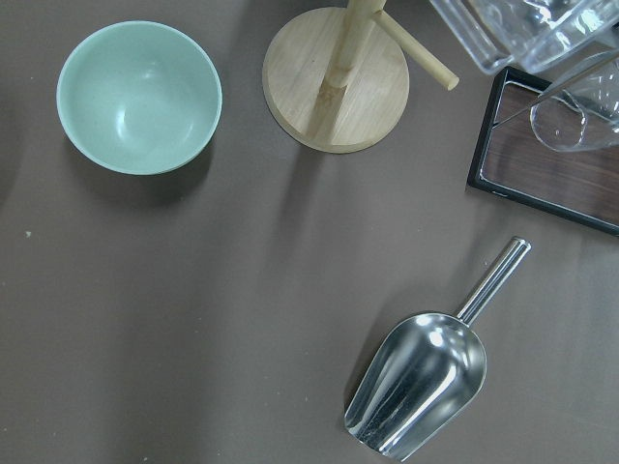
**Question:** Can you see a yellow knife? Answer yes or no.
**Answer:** No

**Question:** How far from the spot at column 137, row 272 is the metal scoop located at column 417, row 383, in millimetres? Not visible? Then just say N/A.
**Answer:** 280 mm

**Question:** Range to the spot at column 347, row 393, in millimetres?
**Answer:** 427 mm

**Question:** Is there a wooden stand in view? Answer yes or no.
**Answer:** Yes

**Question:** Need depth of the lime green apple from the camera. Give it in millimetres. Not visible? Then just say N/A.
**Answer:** N/A

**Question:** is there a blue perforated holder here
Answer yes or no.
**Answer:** No

